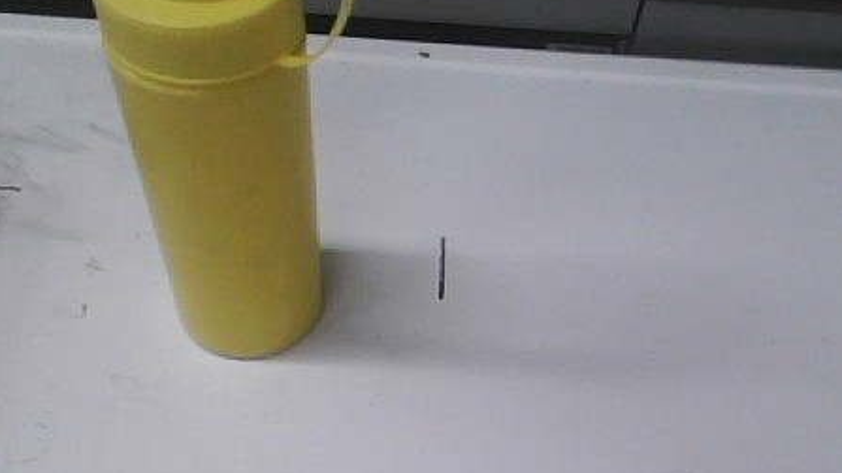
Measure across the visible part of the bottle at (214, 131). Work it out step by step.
Actual size ≈ 5.8 cm
Edges: (132, 145), (309, 117)
Apparent size = √((309 - 132)² + (145 - 117)²) = 179 px
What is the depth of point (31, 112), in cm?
47.0
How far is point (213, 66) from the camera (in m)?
0.270
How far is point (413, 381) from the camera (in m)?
0.392
